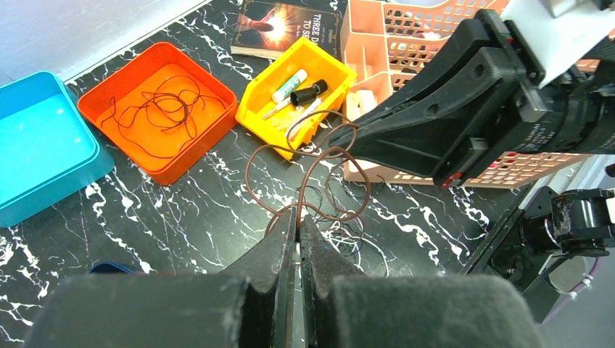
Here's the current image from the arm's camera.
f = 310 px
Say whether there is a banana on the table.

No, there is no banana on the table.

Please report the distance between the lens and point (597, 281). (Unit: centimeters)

52.1 centimeters

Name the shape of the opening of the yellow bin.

roughly rectangular

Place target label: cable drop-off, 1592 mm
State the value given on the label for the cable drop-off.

1592 mm

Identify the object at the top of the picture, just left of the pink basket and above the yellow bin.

It is a book with a dark cover.

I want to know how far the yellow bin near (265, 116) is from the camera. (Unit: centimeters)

55.5 centimeters

